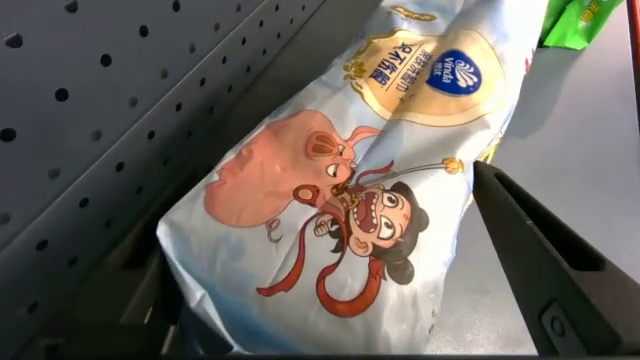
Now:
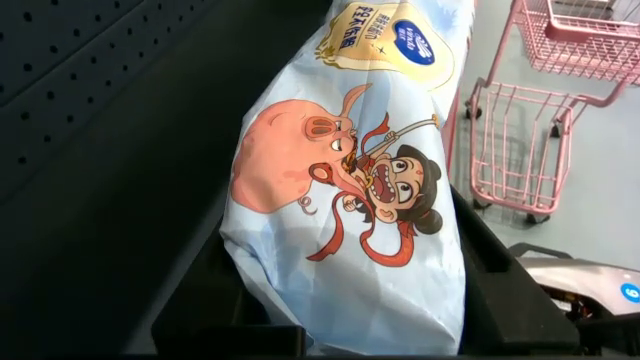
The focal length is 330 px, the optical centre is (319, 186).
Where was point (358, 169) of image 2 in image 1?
moved
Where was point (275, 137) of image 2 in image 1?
moved
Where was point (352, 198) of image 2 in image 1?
moved
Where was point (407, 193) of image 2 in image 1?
moved
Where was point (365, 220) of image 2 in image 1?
moved
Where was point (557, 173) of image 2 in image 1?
hidden
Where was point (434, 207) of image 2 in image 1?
moved
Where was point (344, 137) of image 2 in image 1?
moved
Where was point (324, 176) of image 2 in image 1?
moved
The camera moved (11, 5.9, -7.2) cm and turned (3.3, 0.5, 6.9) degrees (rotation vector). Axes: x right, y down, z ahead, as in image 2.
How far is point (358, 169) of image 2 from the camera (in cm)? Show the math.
Same point in image 1: it moved, so can't triangulate
Estimated depth ≈ 10.8 cm
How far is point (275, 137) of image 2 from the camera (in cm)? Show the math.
Same point in image 1: it moved, so can't triangulate
Estimated depth ≈ 11.6 cm
